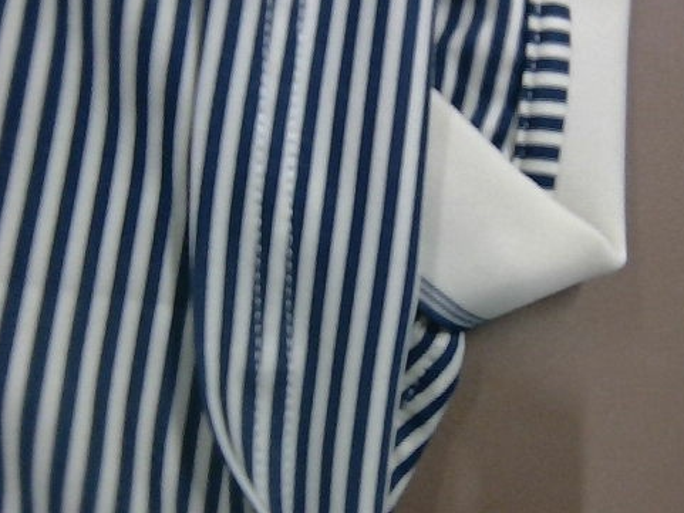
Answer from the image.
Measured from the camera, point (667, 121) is 166 mm away.
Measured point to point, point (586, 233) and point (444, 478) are 65 mm apart.
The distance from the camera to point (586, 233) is 143 mm.
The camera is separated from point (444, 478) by 153 mm.
